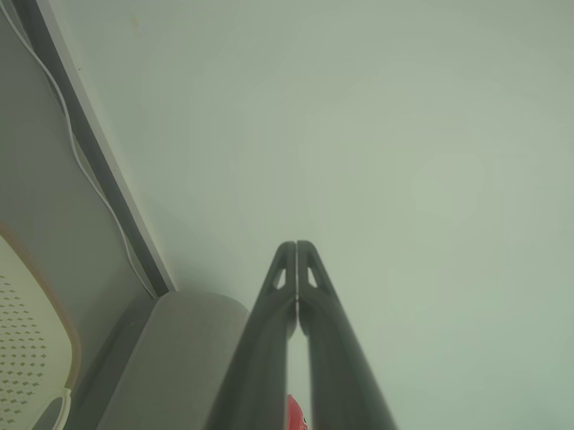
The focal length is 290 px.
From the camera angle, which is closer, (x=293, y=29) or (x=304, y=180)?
(x=293, y=29)

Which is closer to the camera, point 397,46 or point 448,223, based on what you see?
point 397,46

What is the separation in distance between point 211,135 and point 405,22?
1.351 ft

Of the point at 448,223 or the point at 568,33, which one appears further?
the point at 448,223

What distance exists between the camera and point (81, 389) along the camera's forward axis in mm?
581

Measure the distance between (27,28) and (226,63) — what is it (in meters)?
0.370

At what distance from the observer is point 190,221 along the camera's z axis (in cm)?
75.4

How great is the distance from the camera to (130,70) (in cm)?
57.0

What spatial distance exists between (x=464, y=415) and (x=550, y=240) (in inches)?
38.58

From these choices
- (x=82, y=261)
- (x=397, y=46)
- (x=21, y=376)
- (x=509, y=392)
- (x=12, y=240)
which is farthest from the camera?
(x=509, y=392)

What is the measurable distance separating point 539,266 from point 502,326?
9.94 inches

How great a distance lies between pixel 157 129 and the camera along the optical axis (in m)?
0.628

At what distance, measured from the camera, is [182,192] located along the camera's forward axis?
2.322 ft

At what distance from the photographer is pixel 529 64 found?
1.582ft

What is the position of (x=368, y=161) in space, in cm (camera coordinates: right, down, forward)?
(17.5, -11.4, 61.8)

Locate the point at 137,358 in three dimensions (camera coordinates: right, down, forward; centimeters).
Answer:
(-30.4, 29.5, 58.8)

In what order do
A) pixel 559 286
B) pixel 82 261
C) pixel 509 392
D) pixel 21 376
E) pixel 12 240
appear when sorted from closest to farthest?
pixel 12 240 → pixel 21 376 → pixel 82 261 → pixel 559 286 → pixel 509 392

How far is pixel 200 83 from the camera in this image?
1.871 feet

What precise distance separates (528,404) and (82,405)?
1.556 meters

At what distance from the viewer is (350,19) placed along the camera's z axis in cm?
48.7

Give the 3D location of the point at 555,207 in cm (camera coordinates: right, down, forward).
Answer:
(61.4, -1.8, 61.5)

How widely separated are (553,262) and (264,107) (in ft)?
2.657

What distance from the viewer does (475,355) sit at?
93.0 centimetres
